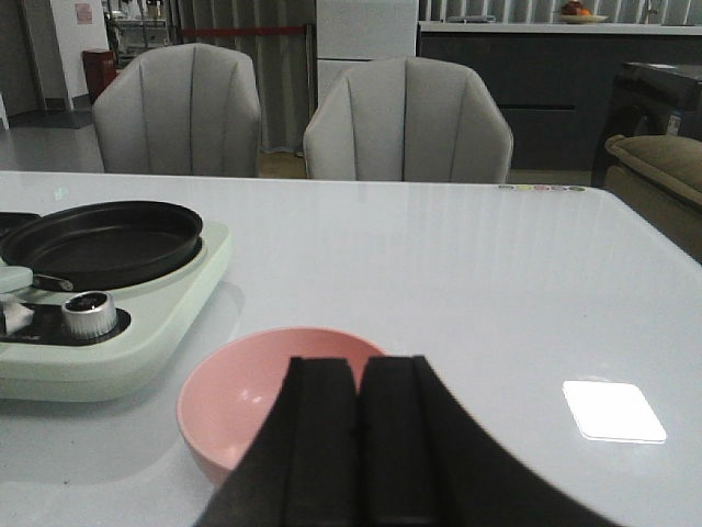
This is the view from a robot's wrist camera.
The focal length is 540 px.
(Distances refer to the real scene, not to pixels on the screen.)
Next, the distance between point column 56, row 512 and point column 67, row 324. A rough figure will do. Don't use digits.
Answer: Twelve centimetres
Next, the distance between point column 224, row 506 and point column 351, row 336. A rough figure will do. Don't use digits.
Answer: Thirty-one centimetres
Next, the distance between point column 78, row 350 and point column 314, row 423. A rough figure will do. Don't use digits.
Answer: Thirty-two centimetres
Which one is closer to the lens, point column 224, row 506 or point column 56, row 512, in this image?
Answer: Point column 224, row 506
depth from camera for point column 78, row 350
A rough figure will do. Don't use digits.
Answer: Thirty-six centimetres
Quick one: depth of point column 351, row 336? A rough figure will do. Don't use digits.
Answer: Thirty-eight centimetres
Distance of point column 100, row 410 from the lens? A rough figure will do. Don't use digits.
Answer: Thirty-nine centimetres
